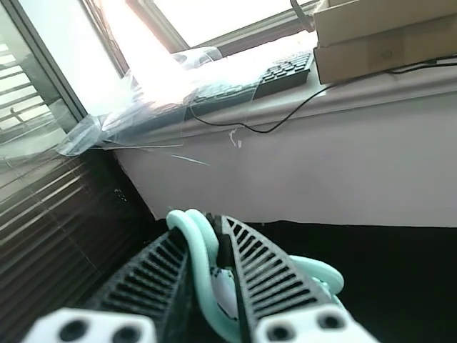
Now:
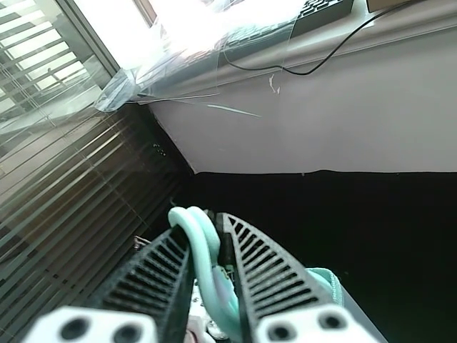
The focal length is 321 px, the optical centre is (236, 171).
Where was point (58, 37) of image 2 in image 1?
[27, 81]
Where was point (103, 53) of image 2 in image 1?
[71, 98]
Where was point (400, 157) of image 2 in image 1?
[351, 212]
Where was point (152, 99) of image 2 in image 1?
[117, 146]
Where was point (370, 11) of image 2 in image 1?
[321, 83]
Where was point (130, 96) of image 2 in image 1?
[95, 141]
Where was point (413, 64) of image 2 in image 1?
[359, 130]
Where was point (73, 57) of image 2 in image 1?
[40, 101]
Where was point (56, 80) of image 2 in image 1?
[19, 121]
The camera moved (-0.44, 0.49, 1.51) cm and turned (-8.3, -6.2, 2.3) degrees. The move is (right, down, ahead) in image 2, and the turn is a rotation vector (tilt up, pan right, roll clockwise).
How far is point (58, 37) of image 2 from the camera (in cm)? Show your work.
Match in image 1: (27, 81)
Lens distortion: small
Corrected for the turn = (27, 81) rotated by (8.3, 6.2, -2.3) degrees = (60, 44)
Shift in y = 44 − 37 = 7 px, too small to triangulate
Estimated depth ≈ 66.1 cm
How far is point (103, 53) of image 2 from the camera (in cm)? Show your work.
Match in image 1: (71, 98)
Lens distortion: small
Corrected for the turn = (71, 98) rotated by (8.3, 6.2, -2.3) degrees = (103, 58)
Shift in y = 58 − 53 = 5 px, too small to triangulate
Estimated depth ≈ 69.8 cm
